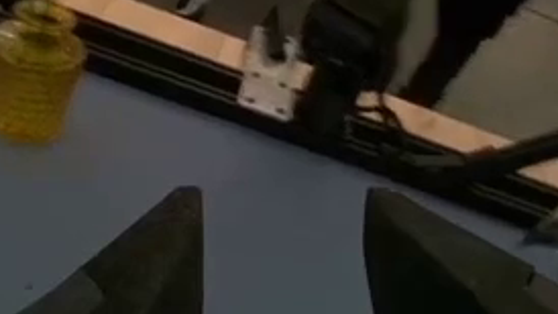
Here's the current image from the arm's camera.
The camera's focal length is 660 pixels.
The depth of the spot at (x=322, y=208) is 58.3 cm.
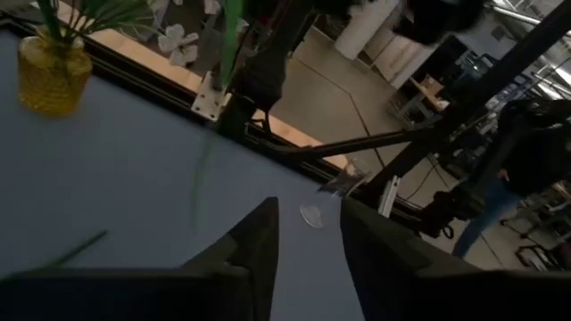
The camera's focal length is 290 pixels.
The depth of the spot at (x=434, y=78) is 495.9 cm.
